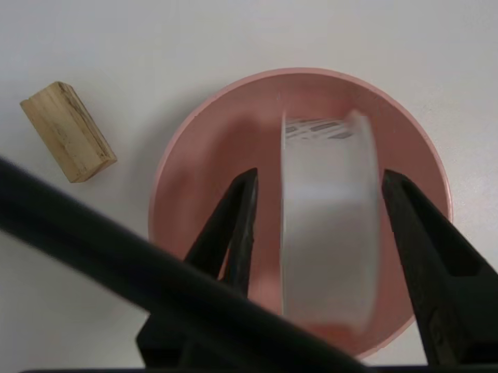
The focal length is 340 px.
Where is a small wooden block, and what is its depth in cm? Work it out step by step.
Location: (68, 131)
Edges: (42, 90), (96, 173)
Apparent size = sqrt((96 - 42)^2 + (173 - 90)^2) = 99 px
True size: about 6.4 cm
Distance from the camera = focal length * true size / apparent size = 340 * 6.4 / 99 = 22.0 cm
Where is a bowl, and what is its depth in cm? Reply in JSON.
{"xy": [211, 134], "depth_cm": 18.4}
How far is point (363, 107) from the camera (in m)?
0.178
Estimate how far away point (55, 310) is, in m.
0.237
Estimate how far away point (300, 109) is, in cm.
19.1
